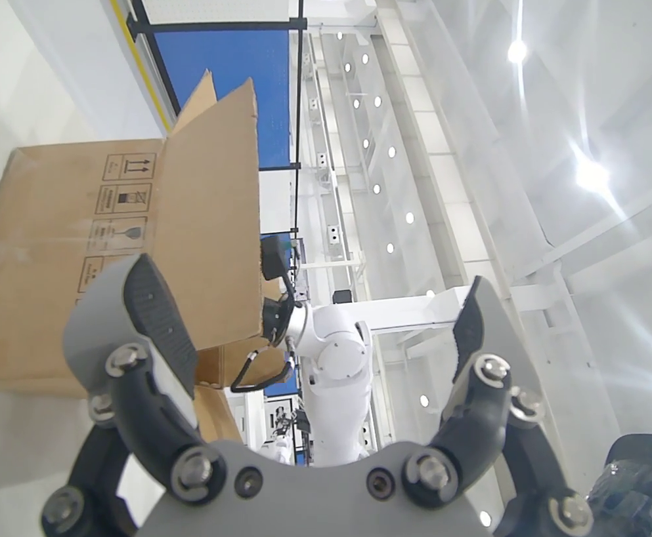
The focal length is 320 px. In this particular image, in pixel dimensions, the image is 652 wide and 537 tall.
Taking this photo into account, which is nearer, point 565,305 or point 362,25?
point 565,305

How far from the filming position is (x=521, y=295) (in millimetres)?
4603

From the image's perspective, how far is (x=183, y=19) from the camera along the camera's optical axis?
6.312 feet

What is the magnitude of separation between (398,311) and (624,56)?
13.999 feet

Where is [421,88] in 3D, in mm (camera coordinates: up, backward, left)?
(3387, -5797, -1781)

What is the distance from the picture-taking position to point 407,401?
20.878 feet

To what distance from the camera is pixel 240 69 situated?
226.0cm

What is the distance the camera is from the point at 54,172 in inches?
11.46

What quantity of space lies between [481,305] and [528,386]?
0.028 metres

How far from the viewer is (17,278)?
246mm

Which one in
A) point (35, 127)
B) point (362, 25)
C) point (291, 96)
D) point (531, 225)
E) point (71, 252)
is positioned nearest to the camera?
point (71, 252)

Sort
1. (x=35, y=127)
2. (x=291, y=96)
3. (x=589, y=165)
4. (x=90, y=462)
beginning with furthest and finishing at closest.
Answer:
(x=589, y=165) > (x=291, y=96) > (x=35, y=127) > (x=90, y=462)

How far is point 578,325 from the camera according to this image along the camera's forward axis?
4098mm

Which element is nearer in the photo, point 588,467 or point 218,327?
point 218,327

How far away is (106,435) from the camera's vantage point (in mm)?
77

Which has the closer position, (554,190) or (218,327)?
(218,327)

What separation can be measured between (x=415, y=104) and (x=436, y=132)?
2.218ft

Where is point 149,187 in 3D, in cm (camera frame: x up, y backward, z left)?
(8.0, -29.5, 17.2)

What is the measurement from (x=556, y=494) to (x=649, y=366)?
503.9cm

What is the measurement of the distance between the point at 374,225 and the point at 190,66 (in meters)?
5.436

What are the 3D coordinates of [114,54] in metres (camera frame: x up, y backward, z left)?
(1.253, -1.685, 1.234)

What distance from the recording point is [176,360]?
94mm

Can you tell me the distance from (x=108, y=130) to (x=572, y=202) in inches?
193.99
